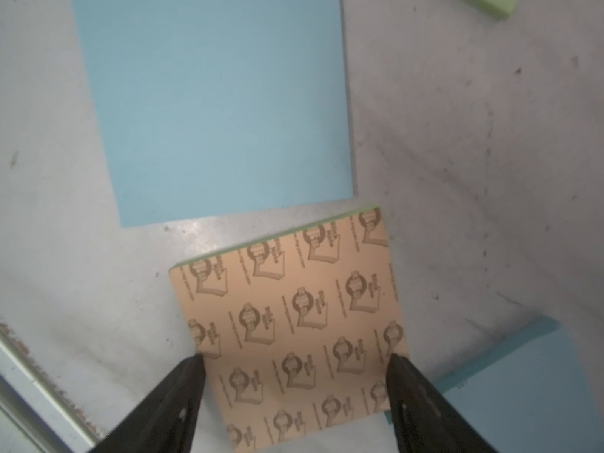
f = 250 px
Operator: Estimate how far from the lens the point at column 209, row 176 is.
A. 34 centimeters
B. 8 centimeters
C. 4 centimeters
D. 17 centimeters
Robot: B
Operator: From where this photo was taken, how far away is the point at column 418, row 79?
A. 5 centimeters
B. 8 centimeters
Robot: B
Operator: More than 20 centimeters between the camera and the point at column 323, row 427?
A. No
B. Yes
Robot: A
Operator: How far away from the viewer does the point at column 116, row 230 sit?
A. 20 centimeters
B. 13 centimeters
C. 8 centimeters
Robot: C
Operator: Quick one: depth of the point at column 296, row 403?
A. 4 centimeters
B. 6 centimeters
C. 2 centimeters
D. 10 centimeters
Robot: D
Operator: From this vantage point, how far off is the point at column 518, row 32?
A. 2 centimeters
B. 1 centimeter
C. 4 centimeters
D. 8 centimeters
Robot: D
Operator: distance camera the point at column 451, row 181
A. 9 centimeters
B. 15 centimeters
C. 25 centimeters
Robot: A
Operator: How far is the point at column 518, row 32 to the point at column 418, row 79? Use centimetres. No need to be exact.
Robot: 4 centimeters
